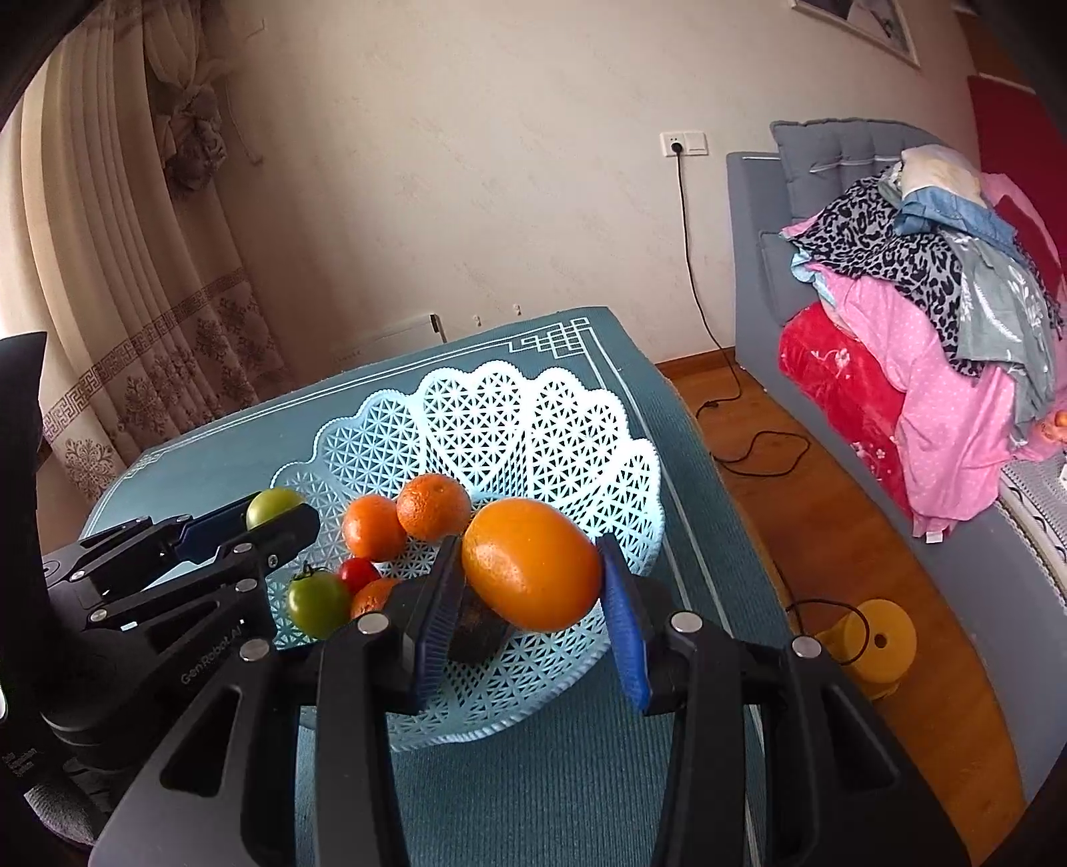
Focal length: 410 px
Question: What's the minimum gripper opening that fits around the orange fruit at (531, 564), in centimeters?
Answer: Around 4.1 cm across.

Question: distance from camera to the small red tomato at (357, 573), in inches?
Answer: The depth is 7.5 in.

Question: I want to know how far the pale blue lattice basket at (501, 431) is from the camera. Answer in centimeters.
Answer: It's 25.5 cm away.

